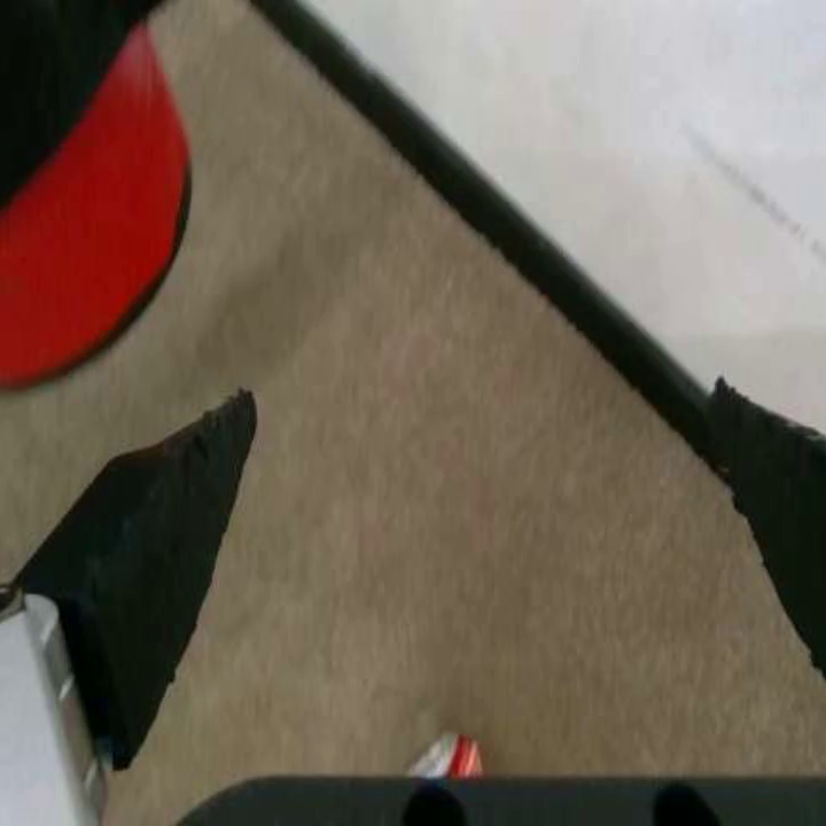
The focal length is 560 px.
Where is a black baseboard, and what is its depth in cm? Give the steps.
Position in the image: (532, 247)
Opposite edges: (481, 233), (512, 202)
Apparent span = √((512 - 481)² + (233 - 202)²) = 44 px
Real span ≈ 4.4 cm
Distance from the camera = focal length × real span / apparent span = 560 × 4.4 / 44 = 56.0 cm
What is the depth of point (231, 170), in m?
0.577
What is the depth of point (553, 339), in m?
0.552
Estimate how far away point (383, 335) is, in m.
0.543
